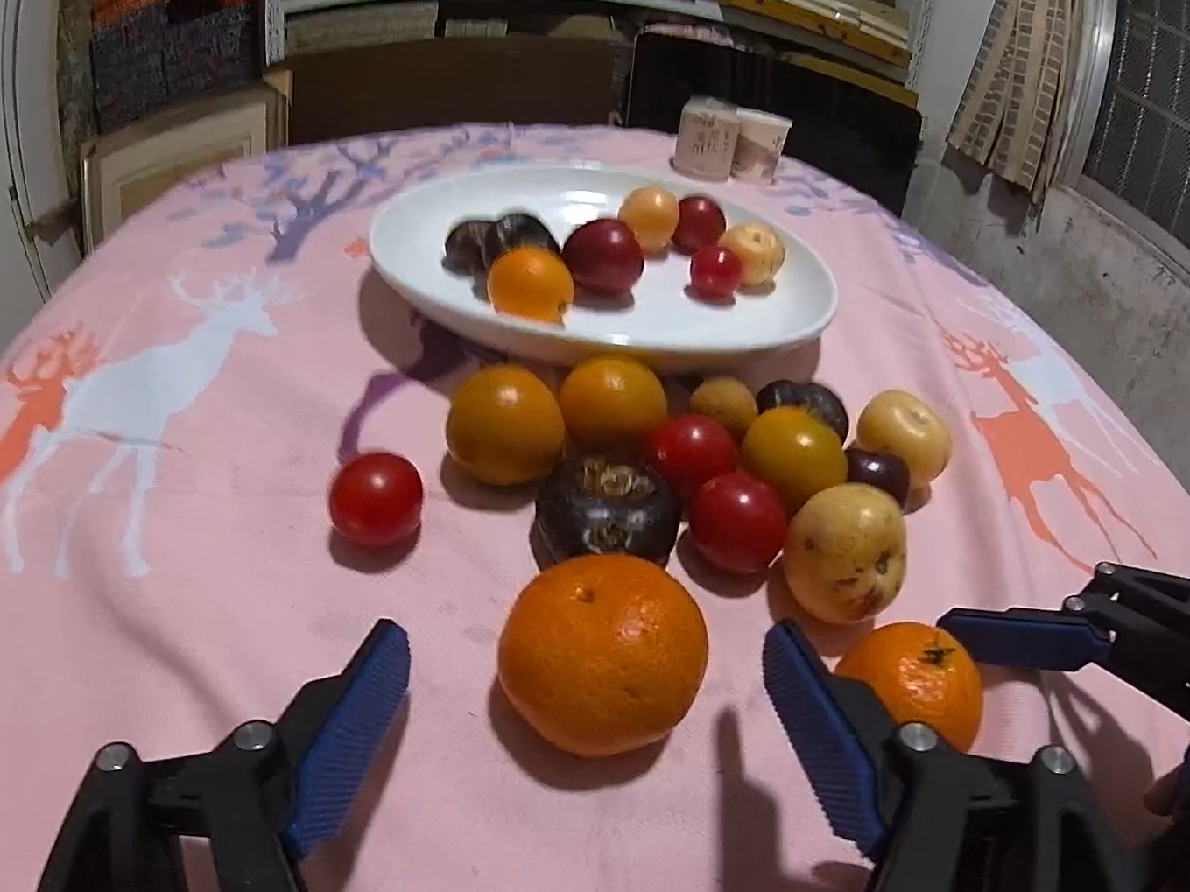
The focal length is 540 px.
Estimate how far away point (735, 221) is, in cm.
33.0
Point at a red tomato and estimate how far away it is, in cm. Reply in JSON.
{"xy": [375, 494], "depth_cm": 14.3}
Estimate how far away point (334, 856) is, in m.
0.091
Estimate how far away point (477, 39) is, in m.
0.968
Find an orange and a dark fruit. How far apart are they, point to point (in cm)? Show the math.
Orange: pixel (603, 644), depth ≈ 10.0 cm
Dark fruit: pixel (599, 502), depth ≈ 15.1 cm
Difference in the image plane ≈ 2.6 cm
Depth difference = 15.1 − 10.0 = 5.1 cm
Straight-line distance = √(difference in the image plane² + depth difference²) = √(2.6² + 5.1²) = 5.7 cm
